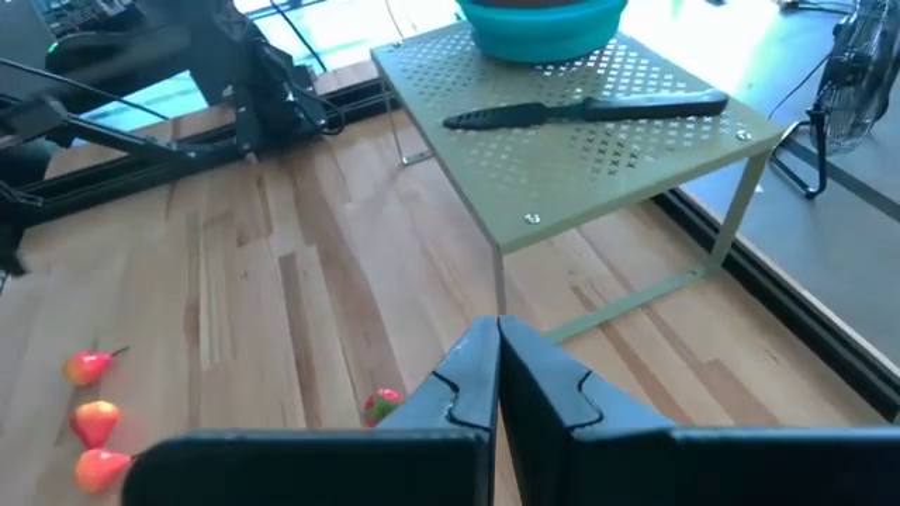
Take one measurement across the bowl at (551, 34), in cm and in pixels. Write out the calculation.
Actual size ≈ 12.9 cm
Opposite edges: (473, 31), (616, 31)
Size in the image = 616 - 473 = 143 px
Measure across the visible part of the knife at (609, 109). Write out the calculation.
Actual size ≈ 21.8 cm
Opposite edges: (443, 121), (728, 101)
Size in the image = √((728 - 443)² + (121 - 101)²) = 286 px
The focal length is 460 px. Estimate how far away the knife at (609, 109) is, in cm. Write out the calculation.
Distance = focal length · actual size / size in the image = 460 · 21.8 / 286 = 35.1 cm
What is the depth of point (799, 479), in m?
0.034
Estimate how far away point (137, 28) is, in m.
0.828
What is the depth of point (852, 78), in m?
1.455
